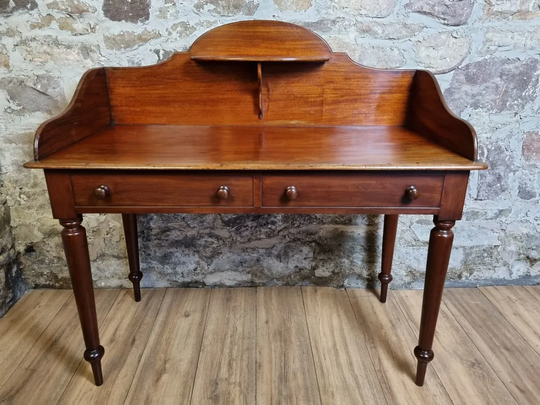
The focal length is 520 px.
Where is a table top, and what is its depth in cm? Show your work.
Position in the image: (254, 147)
Edges: (24, 164), (485, 164)
Span in the image = 485 - 24 = 461 px
Real span ≈ 123.8 cm
Distance = focal length · real span / span in the image = 520 · 123.8 / 461 = 139.6 cm
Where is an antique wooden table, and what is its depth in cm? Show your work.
Position in the image: (254, 150)
Edges: (34, 150), (475, 147)
Span in the image = √((475 - 34)² + (150 - 147)²) = 441 px
Real span ≈ 126.2 cm
Distance = focal length · real span / span in the image = 520 · 126.2 / 441 = 148.8 cm
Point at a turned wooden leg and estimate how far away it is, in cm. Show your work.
Position in the image: (83, 291)
Edges: (71, 220), (99, 384)
Span in the image = √((99 - 71)² + (384 - 220)²) = 166 px
Real span ≈ 46.0 cm
Distance = focal length · real span / span in the image = 520 · 46.0 / 166 = 144.1 cm
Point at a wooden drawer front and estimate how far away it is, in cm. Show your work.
Position in the image: (162, 189)
Edges: (73, 189), (253, 191)
Span in the image = √((253 - 73)² + (191 - 189)²) = 180 px
Real span ≈ 46.1 cm
Distance = focal length · real span / span in the image = 520 · 46.1 / 180 = 133.2 cm
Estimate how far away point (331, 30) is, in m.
1.714
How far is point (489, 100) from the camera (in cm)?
179.2
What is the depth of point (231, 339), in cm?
176.4
